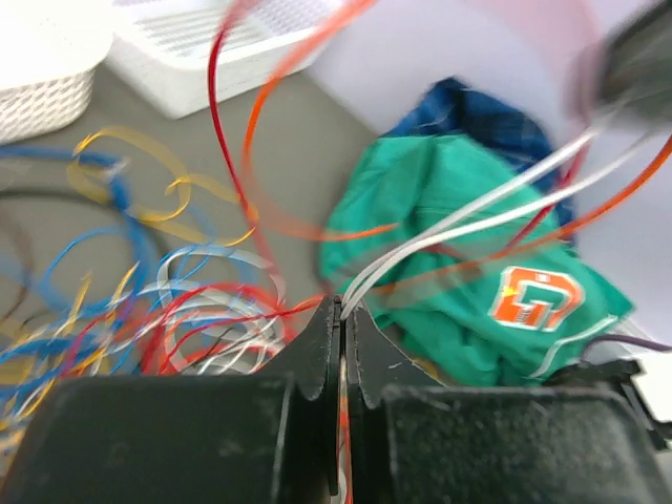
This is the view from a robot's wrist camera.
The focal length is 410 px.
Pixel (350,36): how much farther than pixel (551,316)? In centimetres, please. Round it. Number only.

23

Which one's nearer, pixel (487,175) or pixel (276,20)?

pixel (487,175)

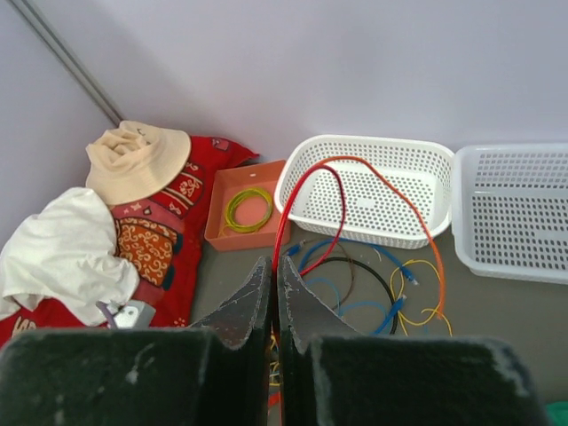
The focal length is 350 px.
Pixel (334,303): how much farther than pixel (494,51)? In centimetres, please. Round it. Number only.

12

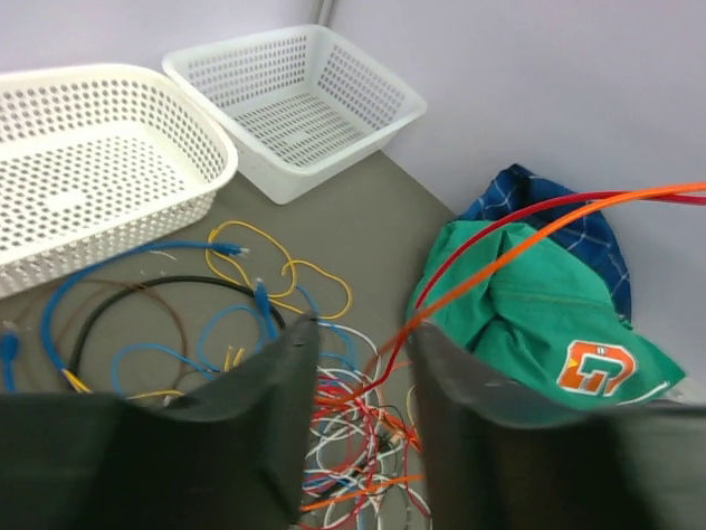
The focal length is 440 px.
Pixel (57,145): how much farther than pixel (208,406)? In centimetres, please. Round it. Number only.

48

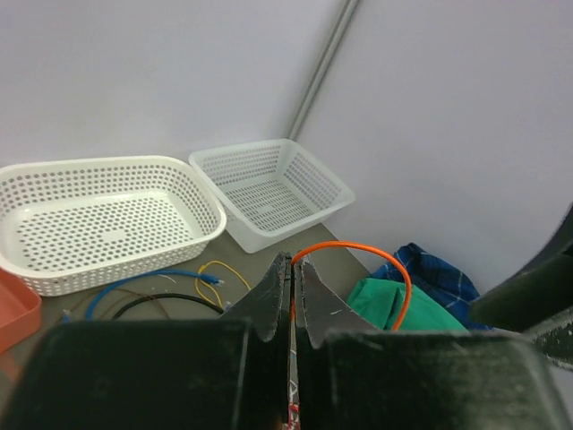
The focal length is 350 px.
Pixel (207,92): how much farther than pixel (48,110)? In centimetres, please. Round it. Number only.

17

